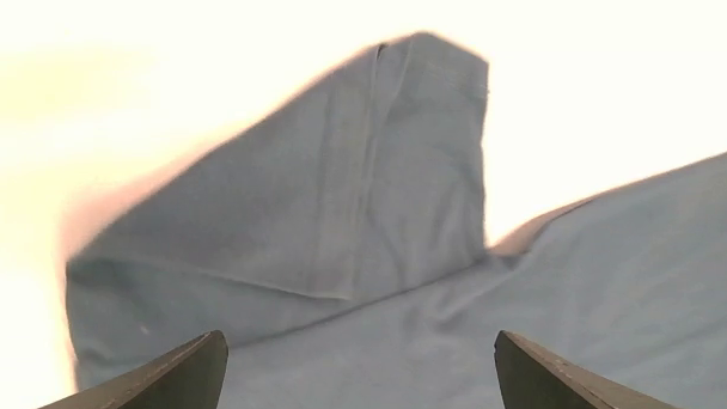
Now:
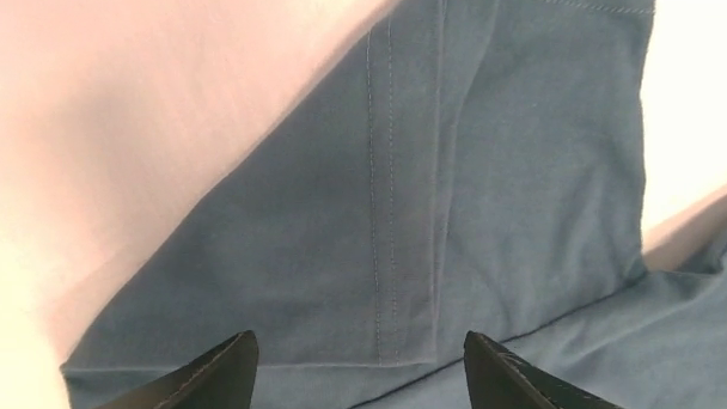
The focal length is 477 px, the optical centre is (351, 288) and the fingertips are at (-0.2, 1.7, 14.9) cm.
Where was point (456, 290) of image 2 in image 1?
[368, 250]
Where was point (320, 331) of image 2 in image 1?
[272, 262]
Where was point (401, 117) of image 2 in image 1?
[345, 124]
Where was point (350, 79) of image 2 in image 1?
[318, 94]
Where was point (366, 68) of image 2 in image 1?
[329, 90]
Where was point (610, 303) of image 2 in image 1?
[467, 272]
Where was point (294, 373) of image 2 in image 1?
[247, 291]
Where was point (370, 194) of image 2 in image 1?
[319, 171]
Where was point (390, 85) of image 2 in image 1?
[341, 102]
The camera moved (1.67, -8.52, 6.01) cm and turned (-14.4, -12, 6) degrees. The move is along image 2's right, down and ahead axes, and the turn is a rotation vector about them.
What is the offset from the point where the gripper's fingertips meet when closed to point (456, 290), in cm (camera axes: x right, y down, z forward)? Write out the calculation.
In image 1: (368, 250)
Lens distortion: small
Corrected for the turn = (368, 250) rotated by (14.4, 12, -6) degrees = (463, 113)
Shift in y = 113 - 290 = -177 px
Pixels from centre = 113 - 288 = -175 px
Depth = (focal length * move down - pixels from centre * move ahead) / shift = (477 * (-8.52) - (-175) * 6.01) / (-177) = (-4064.04 - (-1051.75)) / (-177) = -3012.29 / (-177) = 17.0 cm
Right of the camera = (x - centre x) * depth / focal length = (456 - 351) * 17.0 / 477 = 3.7 cm
Down from the camera = (y - centre y) * depth / focal length = (290 - 288) * 17.0 / 477 = 0.1 cm
Offset = (right, down, depth) - fingertips = (3.7, 0.1, 17.0) - (-0.2, 1.7, 14.9) = (3.9, -1.6, 2.1) cm
Between the fingers? no
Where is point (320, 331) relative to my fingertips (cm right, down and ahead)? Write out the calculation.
In image 1: (272, 262)
Lens distortion: small
Corrected for the turn = (272, 262) rotated by (14.4, 12, -6) degrees = (363, 142)
Shift in y = 142 - 331 = -189 px
Pixels from centre = 142 - 288 = -146 px
Depth = (focal length * move down - pixels from centre * move ahead) / shift = (477 * (-8.52) - (-146) * 6.01) / (-189) = (-4064.04 - (-877.46)) / (-189) = -3186.58 / (-189) = 16.9 cm
Right of the camera = (x - centre x) * depth / focal length = (320 - 351) * 16.9 / 477 = -1.1 cm
Down from the camera = (y - centre y) * depth / focal length = (331 - 288) * 16.9 / 477 = 1.5 cm
Offset = (right, down, depth) - fingertips = (-1.1, 1.5, 16.9) - (-0.2, 1.7, 14.9) = (-0.9, -0.2, 2.0) cm
Between the fingers? maybe
